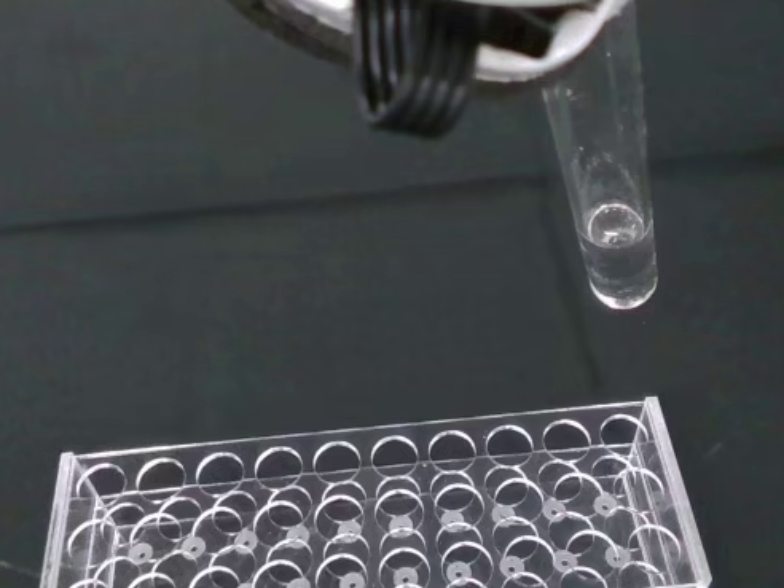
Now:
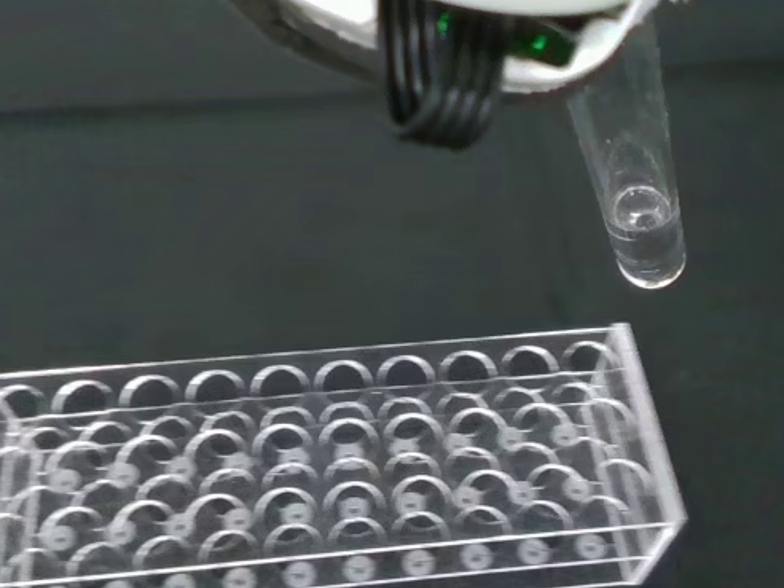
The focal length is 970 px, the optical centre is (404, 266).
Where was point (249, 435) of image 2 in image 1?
[309, 508]
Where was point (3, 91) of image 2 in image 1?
[89, 199]
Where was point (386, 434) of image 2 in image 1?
[435, 505]
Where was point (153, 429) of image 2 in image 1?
[222, 502]
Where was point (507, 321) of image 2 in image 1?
[546, 397]
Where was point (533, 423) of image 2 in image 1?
[572, 492]
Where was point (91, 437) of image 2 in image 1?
[166, 511]
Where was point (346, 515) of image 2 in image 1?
[398, 583]
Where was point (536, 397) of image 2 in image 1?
[574, 468]
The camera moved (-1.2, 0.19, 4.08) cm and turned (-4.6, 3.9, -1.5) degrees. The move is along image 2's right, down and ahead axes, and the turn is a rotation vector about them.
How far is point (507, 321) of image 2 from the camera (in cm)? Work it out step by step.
Match in image 1: (546, 397)
Lens distortion: small
With the camera's turn undone = (546, 397) rotated by (4.6, -3.9, 1.5) degrees = (476, 320)
Parallax in x = 476 - 507 = -31 px
Pixels from centre = 476 - 404 = 72 px
Depth = (focal length · move right - pixels from centre · move ahead) / parallax = (970 · (-1.2) - 72 · 4.08) / (-31) = (-1164 - 293.76) / (-31) = -1457.76 / (-31) = 47.0 cm
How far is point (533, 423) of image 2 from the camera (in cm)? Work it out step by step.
Match in image 1: (572, 492)
Lens distortion: small
With the camera's turn undone = (572, 492) rotated by (4.6, -3.9, 1.5) degrees = (498, 413)
Parallax in x = 498 - 533 = -35 px
Pixels from centre = 498 - 404 = 94 px
Depth = (focal length · move right - pixels from centre · move ahead) / parallax = (970 · (-1.2) - 94 · 4.08) / (-35) = (-1164 - 383.52) / (-35) = -1547.52 / (-35) = 44.2 cm
